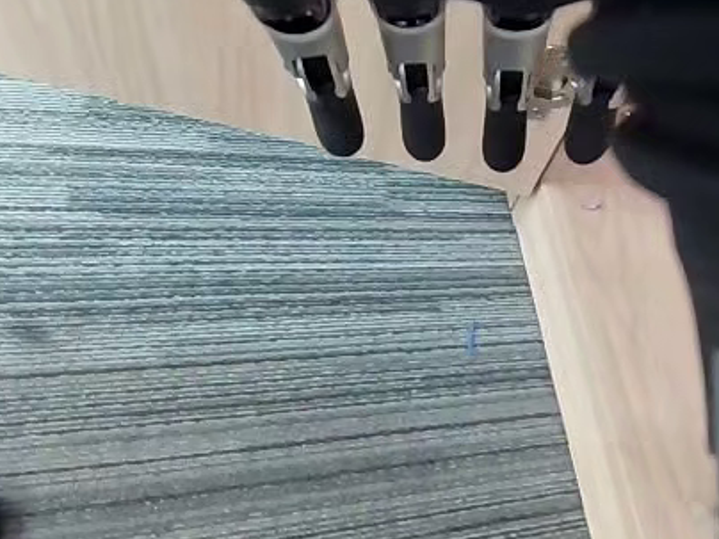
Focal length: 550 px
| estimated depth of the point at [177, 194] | 17.3 inches. |
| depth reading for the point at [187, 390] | 14.5 inches. |
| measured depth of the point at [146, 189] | 17.2 inches. |
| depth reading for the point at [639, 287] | 14.4 inches. |
